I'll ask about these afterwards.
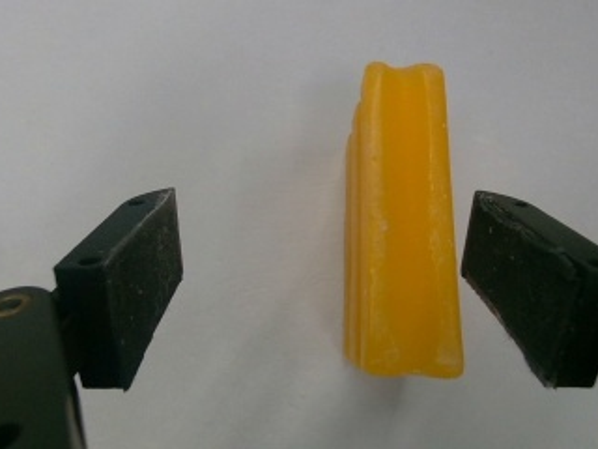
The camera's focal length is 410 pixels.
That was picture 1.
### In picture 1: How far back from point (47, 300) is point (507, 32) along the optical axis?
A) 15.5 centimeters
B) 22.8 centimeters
A

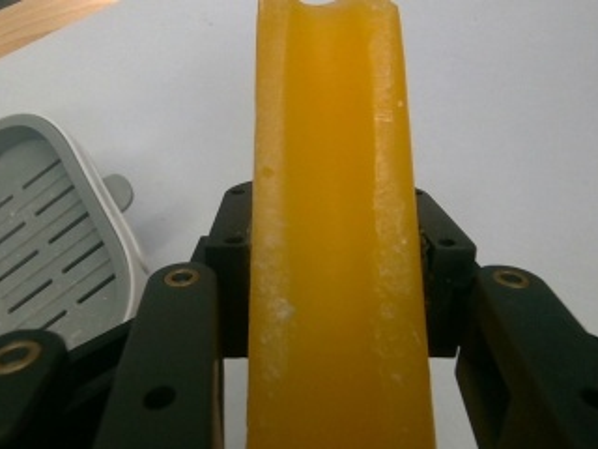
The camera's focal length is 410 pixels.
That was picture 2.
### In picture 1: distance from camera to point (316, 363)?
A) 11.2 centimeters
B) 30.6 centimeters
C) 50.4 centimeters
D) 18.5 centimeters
D

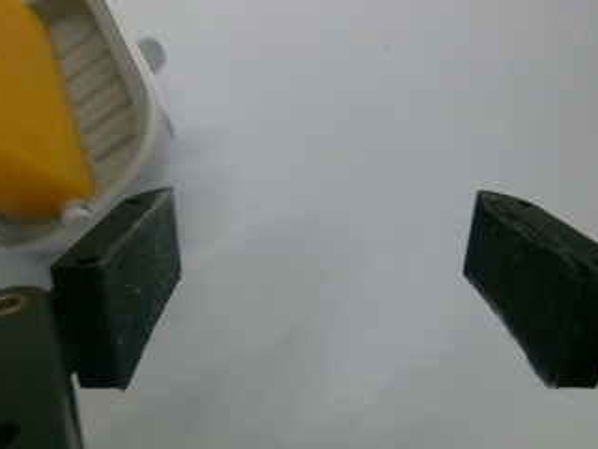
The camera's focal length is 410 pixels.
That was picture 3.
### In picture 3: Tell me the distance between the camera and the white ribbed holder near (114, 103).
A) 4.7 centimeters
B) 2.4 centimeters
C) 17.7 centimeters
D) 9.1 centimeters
C

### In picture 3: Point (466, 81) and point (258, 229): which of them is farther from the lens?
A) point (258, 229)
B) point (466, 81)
B

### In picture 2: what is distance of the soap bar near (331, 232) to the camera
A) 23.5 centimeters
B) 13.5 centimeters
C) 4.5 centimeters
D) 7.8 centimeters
D

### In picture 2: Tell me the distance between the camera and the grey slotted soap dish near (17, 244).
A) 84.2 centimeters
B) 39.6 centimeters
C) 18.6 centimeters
C

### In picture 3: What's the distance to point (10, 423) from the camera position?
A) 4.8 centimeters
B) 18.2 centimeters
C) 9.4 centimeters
A

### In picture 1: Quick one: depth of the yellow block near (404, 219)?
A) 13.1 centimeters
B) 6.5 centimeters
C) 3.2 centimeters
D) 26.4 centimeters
A

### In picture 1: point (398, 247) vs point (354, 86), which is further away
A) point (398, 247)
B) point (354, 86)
B

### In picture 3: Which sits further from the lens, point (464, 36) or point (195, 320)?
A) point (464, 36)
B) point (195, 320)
A

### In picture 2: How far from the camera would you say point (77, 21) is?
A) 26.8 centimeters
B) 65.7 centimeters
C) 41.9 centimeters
A

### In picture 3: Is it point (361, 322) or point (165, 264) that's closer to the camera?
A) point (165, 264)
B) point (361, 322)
A

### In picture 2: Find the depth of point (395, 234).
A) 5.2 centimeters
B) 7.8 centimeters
B

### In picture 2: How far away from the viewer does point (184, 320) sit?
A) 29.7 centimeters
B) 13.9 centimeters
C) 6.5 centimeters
C

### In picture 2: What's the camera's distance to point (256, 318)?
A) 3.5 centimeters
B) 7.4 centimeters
B

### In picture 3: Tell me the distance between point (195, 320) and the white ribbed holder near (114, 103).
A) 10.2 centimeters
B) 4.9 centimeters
A

